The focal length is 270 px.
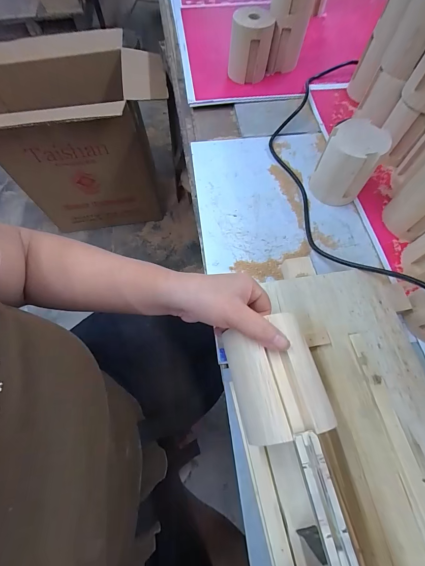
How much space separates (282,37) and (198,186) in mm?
383

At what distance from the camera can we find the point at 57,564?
0.482 ft

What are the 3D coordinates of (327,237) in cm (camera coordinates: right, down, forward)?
(18.0, -7.4, 43.3)

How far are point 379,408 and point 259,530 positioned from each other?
0.573ft

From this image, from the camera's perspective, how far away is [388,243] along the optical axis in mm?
434

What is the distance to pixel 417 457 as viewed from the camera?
290 mm

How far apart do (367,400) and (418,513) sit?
0.316ft

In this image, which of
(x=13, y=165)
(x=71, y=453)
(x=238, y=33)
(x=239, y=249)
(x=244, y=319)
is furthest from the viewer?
(x=13, y=165)

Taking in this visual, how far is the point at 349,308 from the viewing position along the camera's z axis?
0.35 m

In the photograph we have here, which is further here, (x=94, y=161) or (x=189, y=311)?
(x=94, y=161)

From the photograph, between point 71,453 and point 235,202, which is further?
point 235,202

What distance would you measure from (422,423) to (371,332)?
0.328ft

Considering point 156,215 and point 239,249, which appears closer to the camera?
point 239,249

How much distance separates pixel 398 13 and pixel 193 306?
57.4cm

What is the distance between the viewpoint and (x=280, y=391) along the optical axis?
234 mm

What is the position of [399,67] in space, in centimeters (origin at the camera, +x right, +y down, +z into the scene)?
(29.6, -34.4, 42.9)

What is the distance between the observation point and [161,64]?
80.6 centimetres

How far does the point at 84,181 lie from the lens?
3.160 feet

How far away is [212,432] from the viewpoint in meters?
0.94

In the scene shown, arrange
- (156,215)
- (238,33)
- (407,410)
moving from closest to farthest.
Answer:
1. (407,410)
2. (238,33)
3. (156,215)

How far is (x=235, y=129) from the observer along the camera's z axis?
53.3cm

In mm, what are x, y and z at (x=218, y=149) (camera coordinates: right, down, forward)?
(10, -253, 503)

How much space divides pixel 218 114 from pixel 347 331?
488mm
